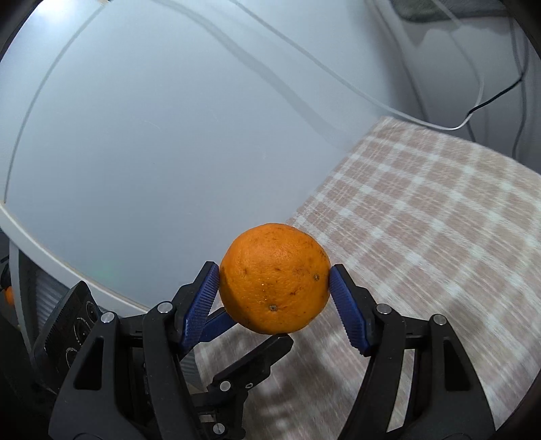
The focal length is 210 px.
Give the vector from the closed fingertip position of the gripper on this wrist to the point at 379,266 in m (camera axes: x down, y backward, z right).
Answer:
(0.006, -0.018, 0.084)

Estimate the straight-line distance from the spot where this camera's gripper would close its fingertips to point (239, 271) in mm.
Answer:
28

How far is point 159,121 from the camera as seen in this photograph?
0.573 feet

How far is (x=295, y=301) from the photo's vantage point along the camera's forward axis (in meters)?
0.105

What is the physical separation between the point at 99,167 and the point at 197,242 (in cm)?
15.7

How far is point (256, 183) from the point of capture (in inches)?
9.66

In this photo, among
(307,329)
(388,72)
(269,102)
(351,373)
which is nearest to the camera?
(351,373)

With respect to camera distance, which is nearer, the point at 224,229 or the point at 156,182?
the point at 156,182

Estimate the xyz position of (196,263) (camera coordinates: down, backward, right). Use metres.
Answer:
(0.067, -0.266, -0.103)

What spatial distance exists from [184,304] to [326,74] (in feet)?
0.888

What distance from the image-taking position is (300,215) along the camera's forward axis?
242 mm

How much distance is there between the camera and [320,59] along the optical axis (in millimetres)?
198

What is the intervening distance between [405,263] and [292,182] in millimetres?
167

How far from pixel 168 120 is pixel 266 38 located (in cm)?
13.9

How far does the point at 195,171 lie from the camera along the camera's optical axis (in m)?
0.213

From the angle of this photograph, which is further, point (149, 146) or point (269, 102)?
point (269, 102)

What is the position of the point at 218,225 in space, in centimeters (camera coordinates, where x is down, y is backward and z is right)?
(1.4, -25.3, -6.6)

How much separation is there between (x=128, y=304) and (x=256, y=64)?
0.369 m

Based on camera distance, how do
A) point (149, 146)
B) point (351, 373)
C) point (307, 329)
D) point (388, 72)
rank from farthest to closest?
point (388, 72) > point (149, 146) > point (307, 329) > point (351, 373)

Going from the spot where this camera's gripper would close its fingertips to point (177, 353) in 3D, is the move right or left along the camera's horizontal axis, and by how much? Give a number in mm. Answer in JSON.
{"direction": "left", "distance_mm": 36}

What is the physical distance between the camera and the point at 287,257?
0.360 ft

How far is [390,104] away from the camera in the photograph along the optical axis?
0.261 meters

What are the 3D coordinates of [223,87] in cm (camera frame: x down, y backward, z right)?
(-13.0, -18.2, -5.0)

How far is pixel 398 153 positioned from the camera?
0.190 m

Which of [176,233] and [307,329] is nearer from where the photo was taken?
[307,329]

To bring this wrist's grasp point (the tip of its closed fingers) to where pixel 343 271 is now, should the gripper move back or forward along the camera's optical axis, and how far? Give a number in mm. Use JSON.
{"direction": "back", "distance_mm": 25}

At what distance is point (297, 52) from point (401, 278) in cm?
25.0
